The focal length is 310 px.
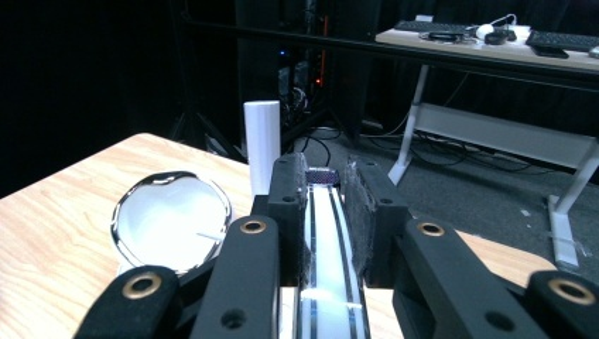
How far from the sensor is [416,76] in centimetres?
178.2

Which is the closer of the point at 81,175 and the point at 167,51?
the point at 81,175

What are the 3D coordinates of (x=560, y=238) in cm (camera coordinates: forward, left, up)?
(125.5, -108.1, -27.9)

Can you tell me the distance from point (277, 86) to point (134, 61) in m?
0.66

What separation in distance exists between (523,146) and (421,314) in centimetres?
164.1

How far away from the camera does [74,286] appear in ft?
1.21

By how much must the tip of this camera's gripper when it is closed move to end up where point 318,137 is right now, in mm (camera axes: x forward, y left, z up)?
(1878, -123, 220)

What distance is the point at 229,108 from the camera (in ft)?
5.00

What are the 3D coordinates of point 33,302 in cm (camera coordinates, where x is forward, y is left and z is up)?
(35.2, 30.6, -15.3)

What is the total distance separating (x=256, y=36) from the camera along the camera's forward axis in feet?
3.79

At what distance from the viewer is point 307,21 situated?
1718 millimetres

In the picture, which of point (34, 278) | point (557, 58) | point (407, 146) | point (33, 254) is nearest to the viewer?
point (34, 278)

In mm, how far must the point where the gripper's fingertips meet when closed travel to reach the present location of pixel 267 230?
44

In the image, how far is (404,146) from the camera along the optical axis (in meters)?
1.64

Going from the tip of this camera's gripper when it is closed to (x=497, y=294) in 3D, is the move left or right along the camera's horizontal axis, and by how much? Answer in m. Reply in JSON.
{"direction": "right", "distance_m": 0.027}

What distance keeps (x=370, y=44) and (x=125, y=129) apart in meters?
1.01

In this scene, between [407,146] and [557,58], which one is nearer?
[557,58]

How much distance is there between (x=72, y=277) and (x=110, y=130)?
0.98 metres

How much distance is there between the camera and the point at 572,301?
0.180 feet

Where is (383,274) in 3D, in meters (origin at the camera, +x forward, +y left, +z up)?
(0.082, -0.023, -0.028)

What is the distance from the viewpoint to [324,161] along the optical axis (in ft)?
5.73

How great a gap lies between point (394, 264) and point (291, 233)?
28mm

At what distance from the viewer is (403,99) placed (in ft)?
6.20

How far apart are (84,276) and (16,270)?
0.09 m

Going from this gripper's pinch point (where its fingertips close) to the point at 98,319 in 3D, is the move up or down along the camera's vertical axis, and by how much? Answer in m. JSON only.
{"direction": "down", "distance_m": 0.017}

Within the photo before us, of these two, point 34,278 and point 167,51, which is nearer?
point 34,278

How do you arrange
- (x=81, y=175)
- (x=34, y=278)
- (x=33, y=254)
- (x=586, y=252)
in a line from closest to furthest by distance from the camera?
(x=34, y=278), (x=33, y=254), (x=81, y=175), (x=586, y=252)
